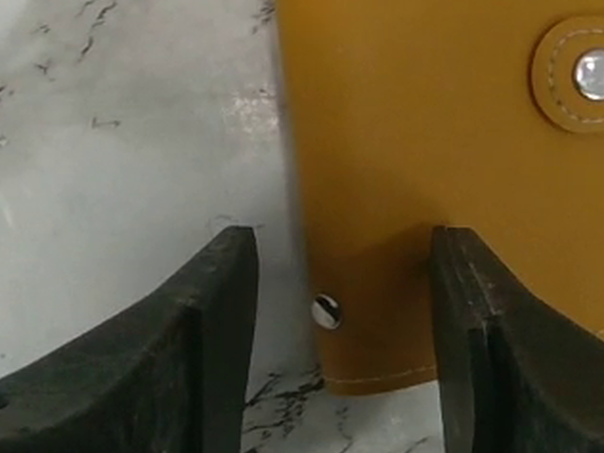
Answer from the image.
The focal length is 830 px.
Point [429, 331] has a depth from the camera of 15.4 centimetres.
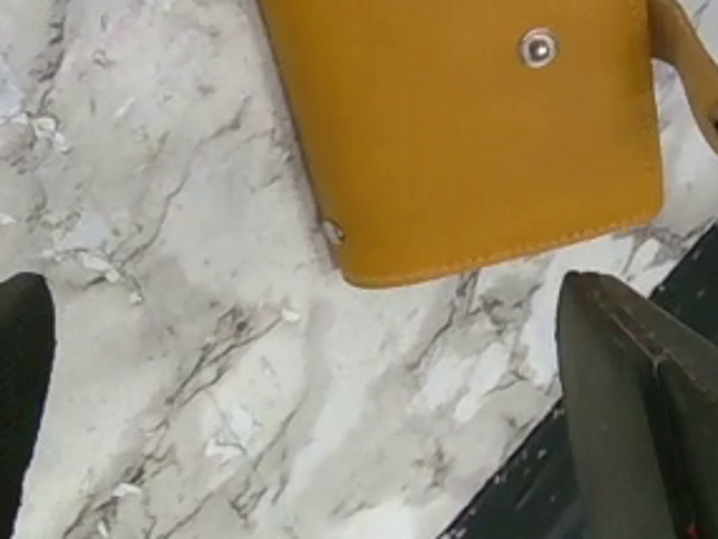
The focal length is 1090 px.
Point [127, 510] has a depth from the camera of 25.2 centimetres.
